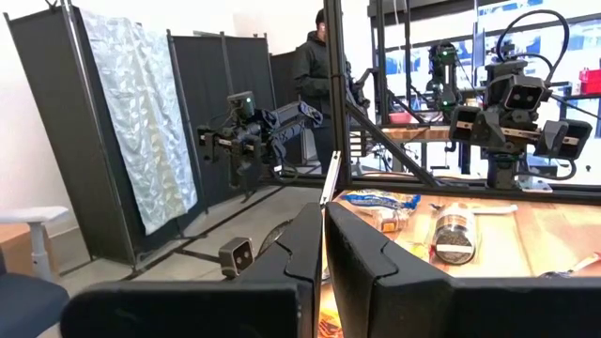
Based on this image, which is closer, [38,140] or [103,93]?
[103,93]

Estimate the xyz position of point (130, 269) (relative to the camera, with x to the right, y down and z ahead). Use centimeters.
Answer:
(-129.4, 77.9, 232.3)

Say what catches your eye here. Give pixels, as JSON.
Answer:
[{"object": "person", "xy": [323, 69]}]

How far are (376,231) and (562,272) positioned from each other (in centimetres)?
46.1

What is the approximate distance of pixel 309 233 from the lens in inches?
3.16

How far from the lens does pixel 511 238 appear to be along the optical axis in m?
0.491

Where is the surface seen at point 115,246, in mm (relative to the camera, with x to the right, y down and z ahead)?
(-1445, 618, 2395)

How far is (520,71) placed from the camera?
1.694 feet

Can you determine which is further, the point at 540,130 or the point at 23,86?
the point at 23,86

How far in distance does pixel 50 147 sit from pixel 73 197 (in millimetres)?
510

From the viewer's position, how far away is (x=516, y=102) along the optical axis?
50.0 centimetres

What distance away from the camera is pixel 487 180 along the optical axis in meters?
0.681

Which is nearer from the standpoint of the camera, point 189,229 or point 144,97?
point 144,97

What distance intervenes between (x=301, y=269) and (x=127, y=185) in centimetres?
263.0

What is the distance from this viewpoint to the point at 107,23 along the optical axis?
7.307 ft

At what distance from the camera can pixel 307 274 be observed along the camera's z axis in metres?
0.061

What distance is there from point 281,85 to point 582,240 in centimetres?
350.4

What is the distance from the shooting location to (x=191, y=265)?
7.826 ft
